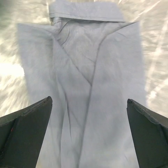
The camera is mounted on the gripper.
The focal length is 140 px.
Q1. What's the z-distance of the spot at pixel (136, 68) from the camera?
A1. 339 mm

Q2. How far into the scene is the grey cloth seen at (91, 80), counting from the camera?
A2. 305 mm

Q3. farther from camera: the spot at pixel (26, 16) or the spot at pixel (116, 138)?
A3. the spot at pixel (116, 138)

Q4. Let me know the depth of the spot at pixel (89, 53).
A4. 301 mm

